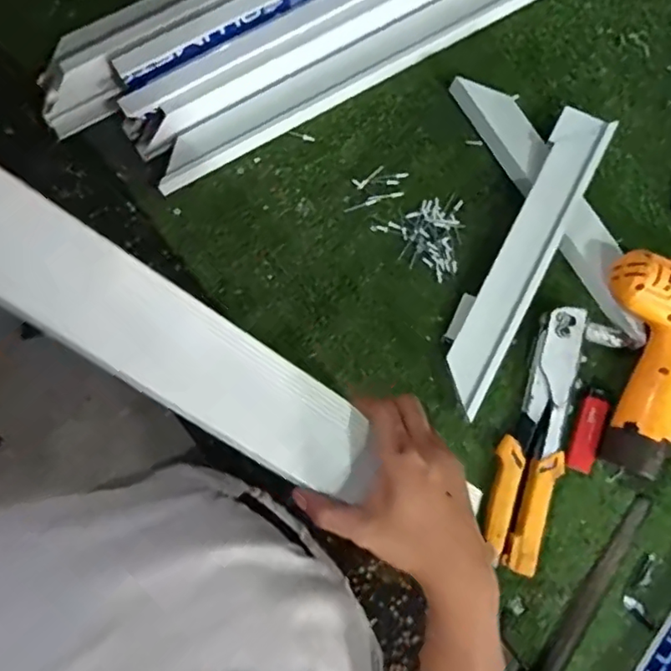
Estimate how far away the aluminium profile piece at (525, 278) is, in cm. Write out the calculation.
Edge pixels: (590, 115), (457, 397)
True size ≈ 30.4 cm
Size in pixels = √((590 − 457)² + (397 − 115)²) = 312 px
Focal length ≈ 550 px
Depth = focal length × true size / size in pixels = 550 × 30.4 / 312 = 53.6 cm
